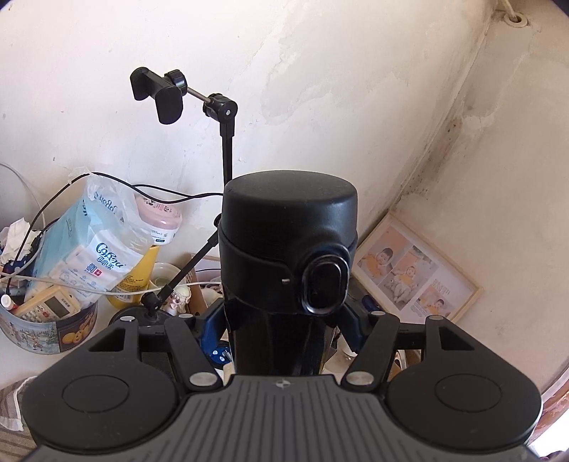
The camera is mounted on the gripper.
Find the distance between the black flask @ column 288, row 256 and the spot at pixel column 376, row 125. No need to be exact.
That's roughly 63 cm.
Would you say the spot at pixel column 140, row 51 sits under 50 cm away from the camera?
yes
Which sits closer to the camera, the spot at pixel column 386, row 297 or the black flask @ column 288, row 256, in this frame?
The black flask @ column 288, row 256.
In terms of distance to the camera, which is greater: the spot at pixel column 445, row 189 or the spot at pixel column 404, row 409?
The spot at pixel column 445, row 189, by depth.
